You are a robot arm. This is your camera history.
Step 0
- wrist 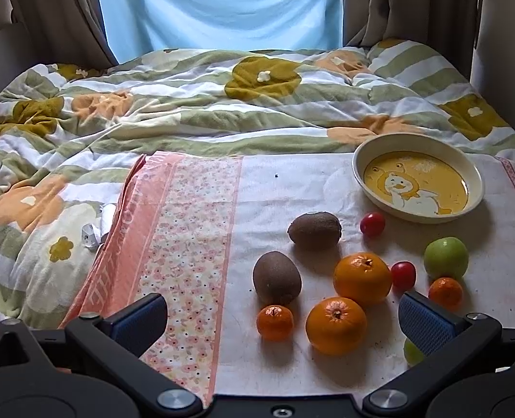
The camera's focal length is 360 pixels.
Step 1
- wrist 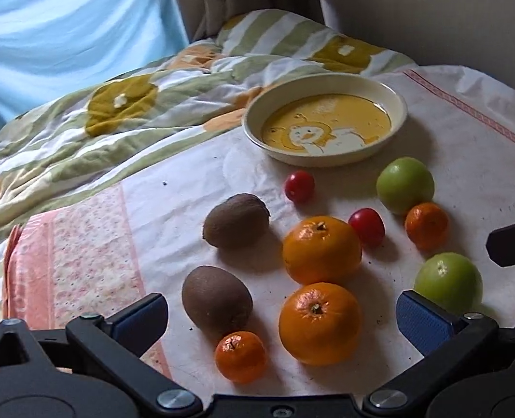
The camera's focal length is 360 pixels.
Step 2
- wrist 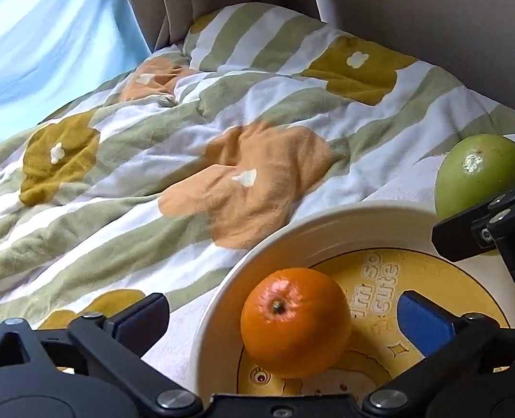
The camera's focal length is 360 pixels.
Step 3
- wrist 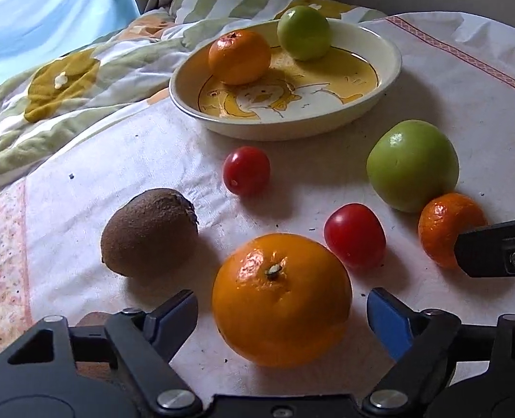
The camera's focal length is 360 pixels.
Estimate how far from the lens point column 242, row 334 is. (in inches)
5.1
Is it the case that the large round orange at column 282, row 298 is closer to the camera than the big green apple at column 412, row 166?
yep
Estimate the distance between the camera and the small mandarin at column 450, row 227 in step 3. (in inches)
6.3
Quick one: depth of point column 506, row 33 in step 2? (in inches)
23.3
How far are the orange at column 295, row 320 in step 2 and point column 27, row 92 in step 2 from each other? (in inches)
53.1
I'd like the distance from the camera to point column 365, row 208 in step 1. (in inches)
12.2
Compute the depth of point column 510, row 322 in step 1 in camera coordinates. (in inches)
8.6
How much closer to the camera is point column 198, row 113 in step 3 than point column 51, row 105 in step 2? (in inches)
35.0
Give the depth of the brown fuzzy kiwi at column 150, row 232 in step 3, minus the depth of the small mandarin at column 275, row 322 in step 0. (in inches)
-5.9
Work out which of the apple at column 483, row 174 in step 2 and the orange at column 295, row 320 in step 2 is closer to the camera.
apple
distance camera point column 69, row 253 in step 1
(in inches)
15.2
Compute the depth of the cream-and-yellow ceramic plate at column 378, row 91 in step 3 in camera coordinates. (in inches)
9.2
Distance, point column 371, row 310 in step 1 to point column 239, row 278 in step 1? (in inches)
4.6
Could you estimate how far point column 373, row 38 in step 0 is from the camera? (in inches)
52.0
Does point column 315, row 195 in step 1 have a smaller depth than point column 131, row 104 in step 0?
yep
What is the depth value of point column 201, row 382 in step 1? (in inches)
9.8
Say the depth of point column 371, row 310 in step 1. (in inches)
10.4
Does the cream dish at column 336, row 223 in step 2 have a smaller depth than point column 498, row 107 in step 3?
yep
